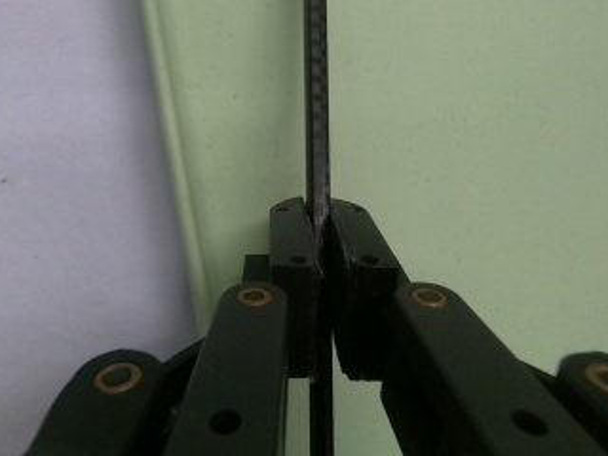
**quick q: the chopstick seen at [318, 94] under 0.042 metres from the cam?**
No

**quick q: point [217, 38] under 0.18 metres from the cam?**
Yes

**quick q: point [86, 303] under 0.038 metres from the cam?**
No

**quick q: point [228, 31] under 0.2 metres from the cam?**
Yes

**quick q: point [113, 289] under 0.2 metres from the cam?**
Yes

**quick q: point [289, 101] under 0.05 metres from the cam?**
No

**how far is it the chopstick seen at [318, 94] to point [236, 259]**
0.044 metres

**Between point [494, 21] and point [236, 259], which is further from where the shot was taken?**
Point [494, 21]

